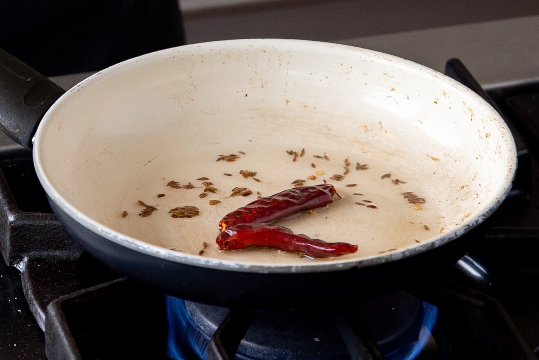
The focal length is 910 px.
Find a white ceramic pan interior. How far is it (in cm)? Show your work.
Location: (260, 133)
Opposite edges: (37, 146), (512, 156)
Size in pixels = √((512 - 37)² + (156 - 146)²) = 475 px
True size ≈ 21.9 cm
Distance = focal length · true size / size in pixels = 910 · 21.9 / 475 = 42.0 cm
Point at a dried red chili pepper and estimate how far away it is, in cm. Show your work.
Location: (280, 240)
Opposite edges: (219, 232), (356, 249)
Size in pixels = √((356 - 219)² + (249 - 232)²) = 138 px
True size ≈ 5.4 cm
Distance = focal length · true size / size in pixels = 910 · 5.4 / 138 = 35.6 cm
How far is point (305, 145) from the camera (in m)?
0.44
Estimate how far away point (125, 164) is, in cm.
41.2
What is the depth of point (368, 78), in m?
0.44
